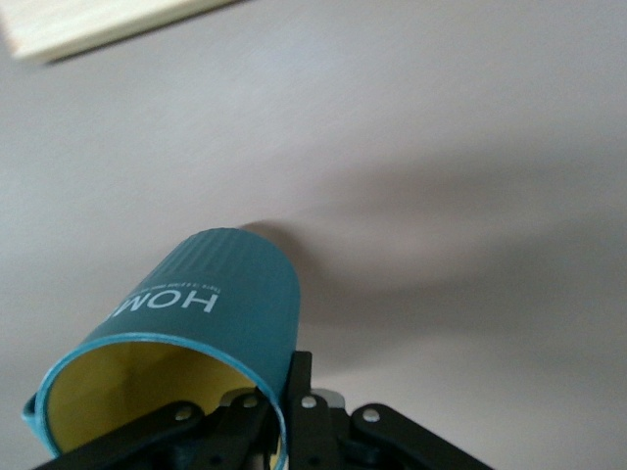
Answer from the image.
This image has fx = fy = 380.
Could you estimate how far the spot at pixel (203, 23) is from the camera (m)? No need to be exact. 0.20
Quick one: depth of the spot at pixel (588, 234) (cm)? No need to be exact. 21
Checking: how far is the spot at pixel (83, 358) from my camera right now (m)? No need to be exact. 0.13
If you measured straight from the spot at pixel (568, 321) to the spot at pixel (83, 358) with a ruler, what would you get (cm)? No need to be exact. 25
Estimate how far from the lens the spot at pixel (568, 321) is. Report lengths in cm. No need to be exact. 22
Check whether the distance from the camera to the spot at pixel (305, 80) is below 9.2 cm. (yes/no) no
